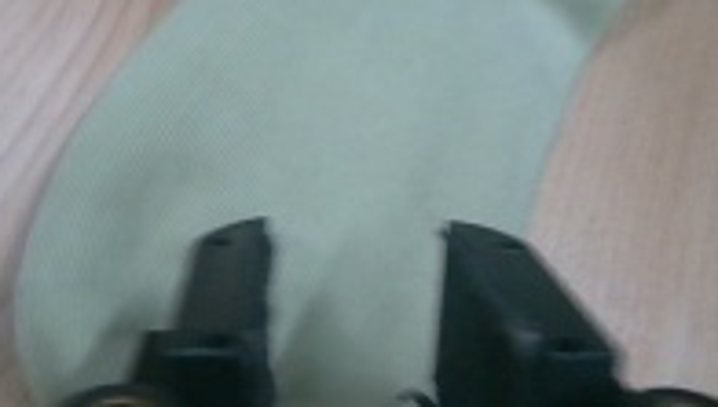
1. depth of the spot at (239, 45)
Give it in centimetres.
Roughly 14.7cm.
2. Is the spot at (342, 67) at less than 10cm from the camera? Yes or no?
no
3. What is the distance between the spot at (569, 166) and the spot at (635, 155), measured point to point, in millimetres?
roughly 17mm
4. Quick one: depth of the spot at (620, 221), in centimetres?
The spot at (620, 221) sits about 15.7cm away.
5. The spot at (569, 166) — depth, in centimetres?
Estimated at 16.0cm.
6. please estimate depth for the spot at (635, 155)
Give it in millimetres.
About 167mm from the camera.
